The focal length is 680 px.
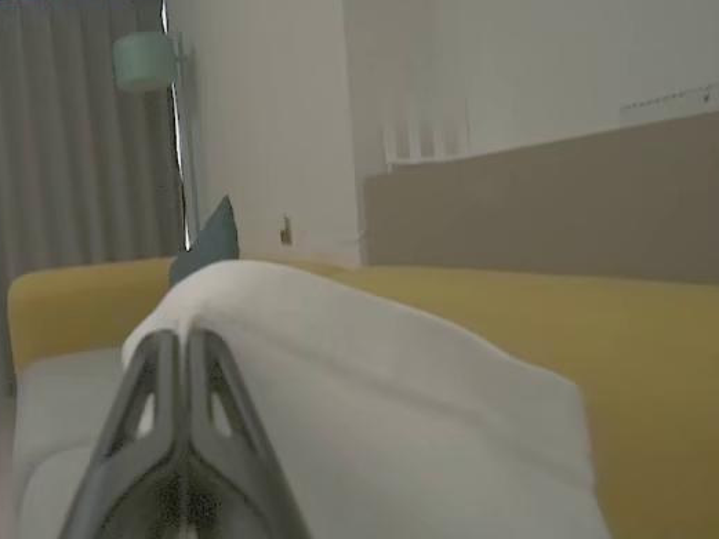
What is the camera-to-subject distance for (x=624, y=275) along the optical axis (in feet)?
3.726

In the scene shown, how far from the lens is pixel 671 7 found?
1351mm

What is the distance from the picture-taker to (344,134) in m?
1.865

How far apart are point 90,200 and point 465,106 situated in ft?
7.173

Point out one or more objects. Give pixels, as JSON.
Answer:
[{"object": "garment", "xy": [427, 483]}]

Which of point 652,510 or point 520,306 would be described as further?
point 520,306

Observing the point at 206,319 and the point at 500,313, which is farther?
the point at 500,313

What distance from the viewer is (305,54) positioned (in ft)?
6.684

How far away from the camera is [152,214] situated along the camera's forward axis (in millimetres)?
3491

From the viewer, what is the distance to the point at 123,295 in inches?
99.83

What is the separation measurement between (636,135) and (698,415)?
0.537 metres

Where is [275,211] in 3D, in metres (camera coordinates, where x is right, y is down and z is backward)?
(-0.294, -0.203, -2.373)

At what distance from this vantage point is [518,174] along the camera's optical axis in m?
1.318

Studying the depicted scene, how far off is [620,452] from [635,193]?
1.611 feet

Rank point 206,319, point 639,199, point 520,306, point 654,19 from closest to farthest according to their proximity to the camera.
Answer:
point 206,319
point 520,306
point 639,199
point 654,19

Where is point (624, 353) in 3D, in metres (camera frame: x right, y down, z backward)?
(0.259, 0.087, -0.767)

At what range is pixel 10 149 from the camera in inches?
123.25

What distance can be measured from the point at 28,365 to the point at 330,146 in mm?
1383
